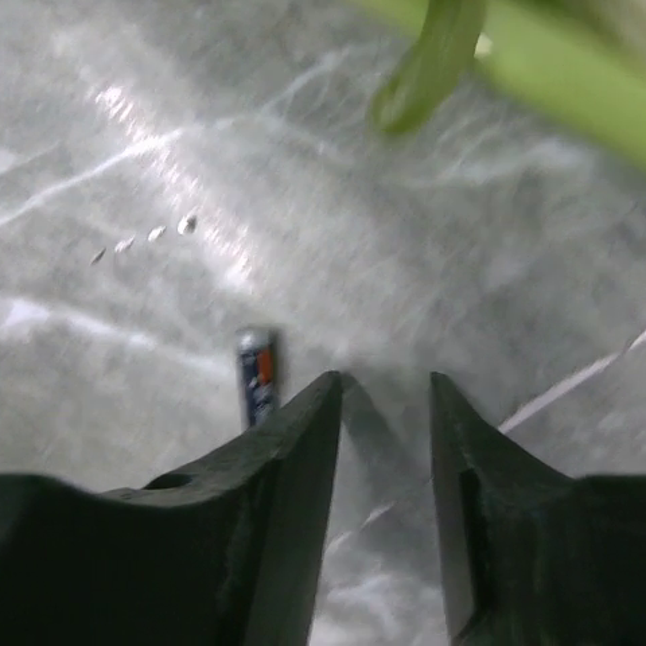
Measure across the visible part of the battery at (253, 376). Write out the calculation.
Actual size ≈ 1.0 cm
Edge pixels: (239, 377), (275, 376)
Size in the image = √((275 − 239)² + (377 − 376)²) = 36 px
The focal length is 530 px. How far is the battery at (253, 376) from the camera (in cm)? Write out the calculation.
Distance from the camera = focal length × actual size ÷ size in the image = 530 × 1.0 ÷ 36 = 14.7 cm
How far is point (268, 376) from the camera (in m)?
0.153
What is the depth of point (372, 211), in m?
0.142
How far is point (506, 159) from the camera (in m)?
0.137
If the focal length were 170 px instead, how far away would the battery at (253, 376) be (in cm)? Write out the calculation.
Distance from the camera = focal length × actual size ÷ size in the image = 170 × 1.0 ÷ 36 = 4.7 cm
